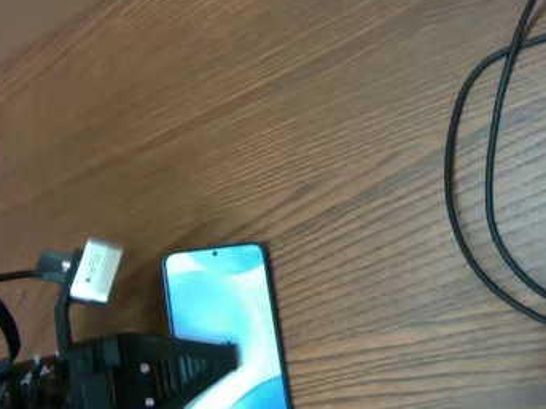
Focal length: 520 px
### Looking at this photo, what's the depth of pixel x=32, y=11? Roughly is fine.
545 millimeters

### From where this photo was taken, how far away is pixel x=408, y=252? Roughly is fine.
352 millimeters

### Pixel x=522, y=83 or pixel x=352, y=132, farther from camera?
pixel x=352, y=132

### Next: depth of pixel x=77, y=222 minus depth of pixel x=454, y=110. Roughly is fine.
174 millimeters

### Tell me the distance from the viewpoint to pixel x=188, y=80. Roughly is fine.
472 millimeters

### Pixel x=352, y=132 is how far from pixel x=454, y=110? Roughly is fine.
77 millimeters

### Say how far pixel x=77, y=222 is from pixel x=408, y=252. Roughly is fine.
328 millimeters

